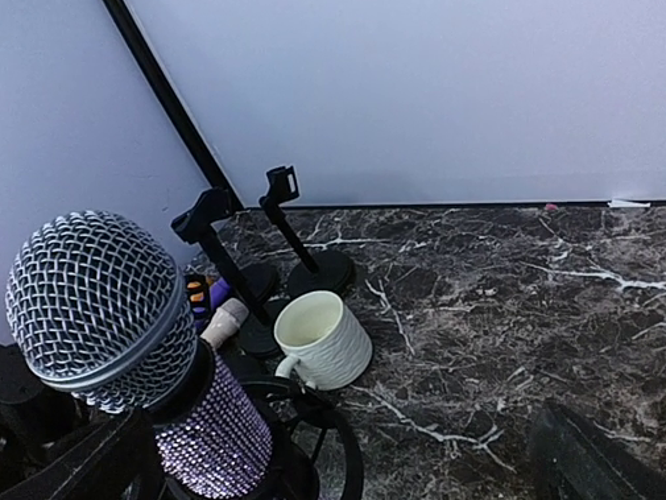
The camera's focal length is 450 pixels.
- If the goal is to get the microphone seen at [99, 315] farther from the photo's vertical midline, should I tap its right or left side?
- Right.
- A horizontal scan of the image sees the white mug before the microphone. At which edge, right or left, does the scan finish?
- Left.
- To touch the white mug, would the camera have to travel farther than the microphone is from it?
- Yes.
